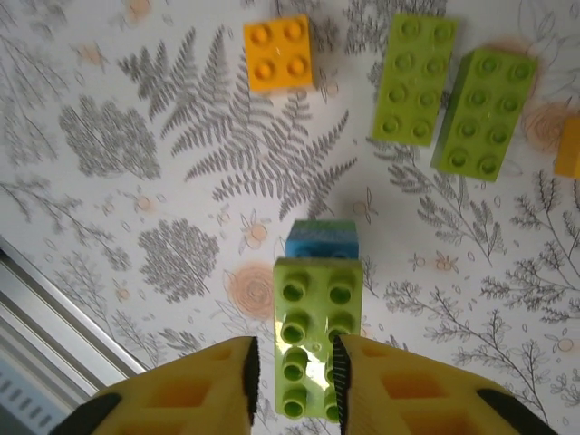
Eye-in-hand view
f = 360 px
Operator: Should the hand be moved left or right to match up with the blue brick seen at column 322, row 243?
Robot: I'm going with right.
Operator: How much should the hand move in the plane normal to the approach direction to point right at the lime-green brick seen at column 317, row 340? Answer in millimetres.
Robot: It's 8 millimetres to the right and 23 millimetres down.
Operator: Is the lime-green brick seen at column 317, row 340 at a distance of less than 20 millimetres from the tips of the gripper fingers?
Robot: no
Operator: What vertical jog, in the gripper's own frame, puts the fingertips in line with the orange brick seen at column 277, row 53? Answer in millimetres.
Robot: The TCP, moving up or down in the gripper's frame to center on the orange brick seen at column 277, row 53, needs to go 72 millimetres up.
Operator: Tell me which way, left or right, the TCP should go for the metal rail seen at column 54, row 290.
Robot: Going by the photo, left.
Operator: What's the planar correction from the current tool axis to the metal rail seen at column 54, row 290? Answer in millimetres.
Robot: In the gripper's own frame, pointing the fingers straight at the metal rail seen at column 54, row 290 calls for a shift of 181 millimetres to the left and 92 millimetres down.
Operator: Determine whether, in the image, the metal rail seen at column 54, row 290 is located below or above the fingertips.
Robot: In the image, the metal rail seen at column 54, row 290 is above the fingertips.
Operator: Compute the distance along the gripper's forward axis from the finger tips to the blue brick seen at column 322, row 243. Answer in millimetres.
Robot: Estimated 56 millimetres.
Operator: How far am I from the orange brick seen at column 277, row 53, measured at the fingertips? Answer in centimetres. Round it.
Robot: It measures 14 centimetres.
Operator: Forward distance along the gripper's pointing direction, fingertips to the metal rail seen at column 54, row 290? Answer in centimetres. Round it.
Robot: Looks like 15 centimetres.
